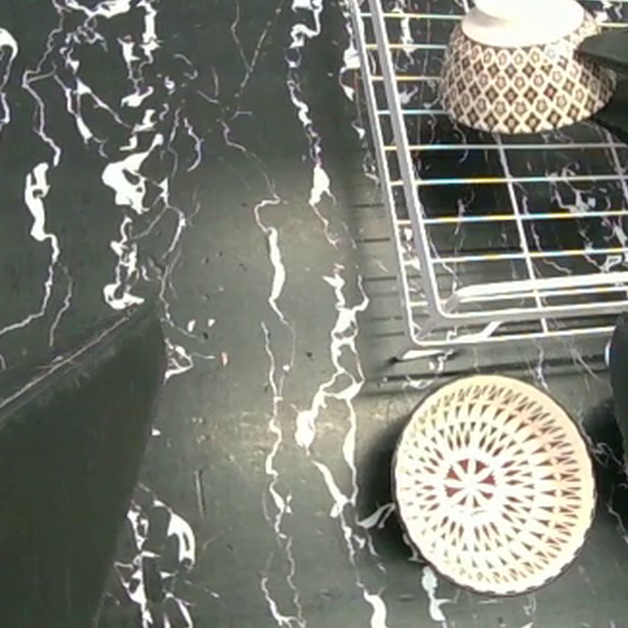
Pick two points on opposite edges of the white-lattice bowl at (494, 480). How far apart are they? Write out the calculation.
True span ≈ 11.2 cm
Opposite edges: (494, 376), (494, 594)
Apparent span = 594 − 376 = 218 px
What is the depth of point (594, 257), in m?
0.541
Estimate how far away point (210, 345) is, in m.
0.454
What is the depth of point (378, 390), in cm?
46.6
